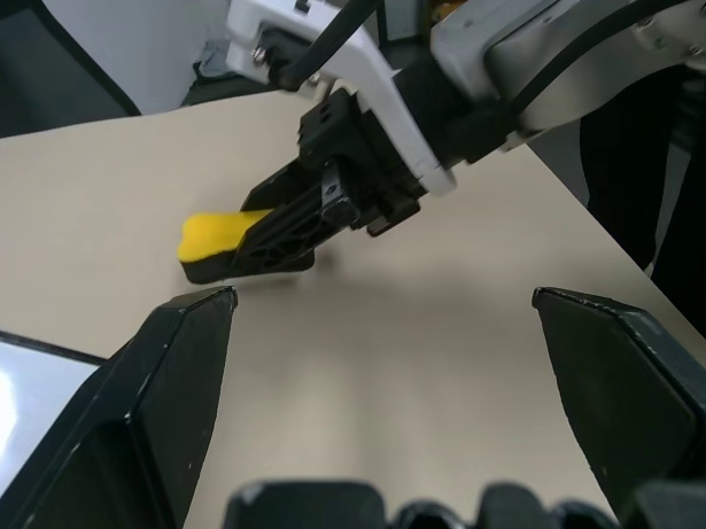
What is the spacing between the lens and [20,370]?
0.576ft

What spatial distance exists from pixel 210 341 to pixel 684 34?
174mm

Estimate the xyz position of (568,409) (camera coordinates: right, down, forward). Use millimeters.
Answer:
(42, 28, 88)

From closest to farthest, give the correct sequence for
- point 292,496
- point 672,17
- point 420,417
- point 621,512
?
1. point 292,496
2. point 621,512
3. point 672,17
4. point 420,417

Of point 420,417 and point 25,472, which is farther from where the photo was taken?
point 420,417

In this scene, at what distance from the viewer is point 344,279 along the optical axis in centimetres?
25.3

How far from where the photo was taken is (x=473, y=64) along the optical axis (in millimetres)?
170

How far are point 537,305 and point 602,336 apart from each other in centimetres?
2.8

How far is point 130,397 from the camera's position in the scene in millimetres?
59

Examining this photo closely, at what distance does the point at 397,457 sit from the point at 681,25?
0.179m

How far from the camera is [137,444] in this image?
5.9 centimetres

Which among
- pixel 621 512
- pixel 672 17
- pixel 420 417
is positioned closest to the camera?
pixel 621 512

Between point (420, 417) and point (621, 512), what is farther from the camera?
point (420, 417)

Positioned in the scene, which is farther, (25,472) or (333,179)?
(333,179)

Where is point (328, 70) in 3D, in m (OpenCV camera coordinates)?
(-0.009, -0.069, 0.161)

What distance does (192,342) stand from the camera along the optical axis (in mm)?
75

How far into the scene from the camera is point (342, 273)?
0.257m

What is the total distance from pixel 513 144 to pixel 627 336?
0.448ft

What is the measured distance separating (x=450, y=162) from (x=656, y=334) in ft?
0.421

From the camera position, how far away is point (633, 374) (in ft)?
0.226

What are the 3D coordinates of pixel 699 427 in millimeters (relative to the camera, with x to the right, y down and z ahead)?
(45, 21, 58)

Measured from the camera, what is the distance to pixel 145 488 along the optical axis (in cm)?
6.2

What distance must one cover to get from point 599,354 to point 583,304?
0.033 feet
